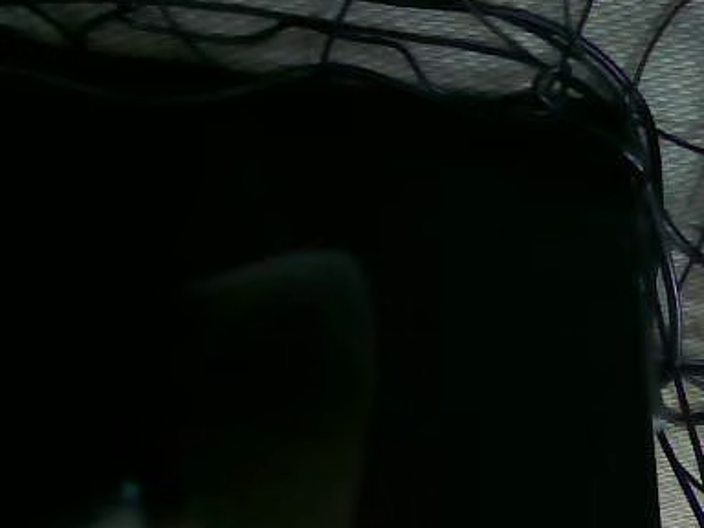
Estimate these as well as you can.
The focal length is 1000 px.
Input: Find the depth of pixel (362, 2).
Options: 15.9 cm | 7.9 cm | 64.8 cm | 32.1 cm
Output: 64.8 cm
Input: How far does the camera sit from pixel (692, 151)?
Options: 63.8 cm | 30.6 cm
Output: 63.8 cm
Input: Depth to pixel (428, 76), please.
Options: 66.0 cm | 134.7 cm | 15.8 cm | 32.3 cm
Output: 66.0 cm
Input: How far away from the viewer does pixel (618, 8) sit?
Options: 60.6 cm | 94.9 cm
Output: 60.6 cm
